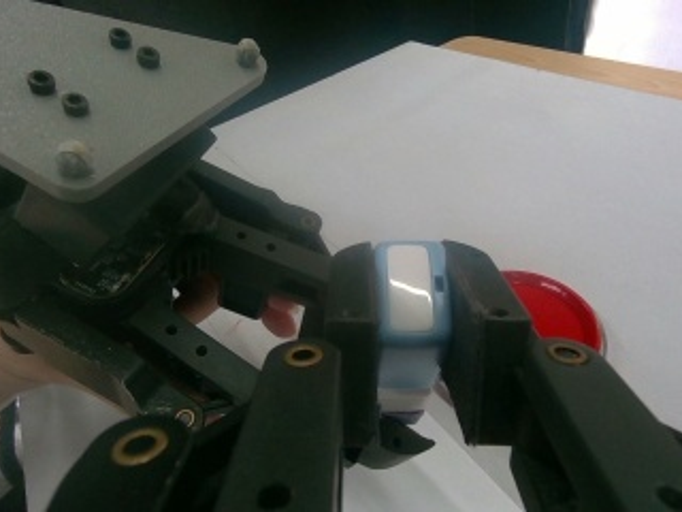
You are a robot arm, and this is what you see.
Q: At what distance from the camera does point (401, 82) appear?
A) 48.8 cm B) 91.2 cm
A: A
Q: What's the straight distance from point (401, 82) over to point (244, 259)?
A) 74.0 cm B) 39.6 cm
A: B
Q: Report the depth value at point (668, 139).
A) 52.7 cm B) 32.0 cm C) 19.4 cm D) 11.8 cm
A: B
